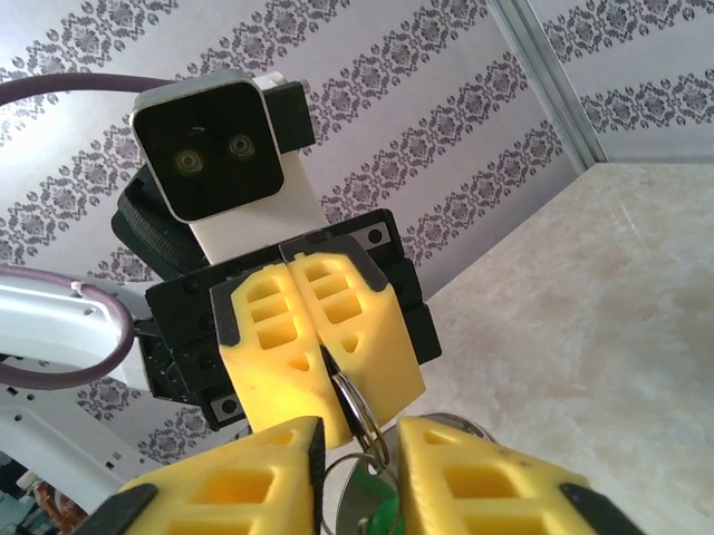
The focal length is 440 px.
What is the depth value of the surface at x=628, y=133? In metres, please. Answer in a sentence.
The estimated depth of the surface at x=628, y=133 from the camera is 0.680m.
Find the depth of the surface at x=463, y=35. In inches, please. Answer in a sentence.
The surface at x=463, y=35 lies at roughly 27.5in from the camera.
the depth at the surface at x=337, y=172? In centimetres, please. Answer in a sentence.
The z-distance from the camera to the surface at x=337, y=172 is 71.1cm.
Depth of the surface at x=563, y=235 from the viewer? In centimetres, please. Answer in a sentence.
From the lens, the surface at x=563, y=235 is about 62.9cm away.
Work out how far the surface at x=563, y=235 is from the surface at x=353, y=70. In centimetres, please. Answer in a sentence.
distance from the surface at x=563, y=235 to the surface at x=353, y=70 is roughly 40.3cm
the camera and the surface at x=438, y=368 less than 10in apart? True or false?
False
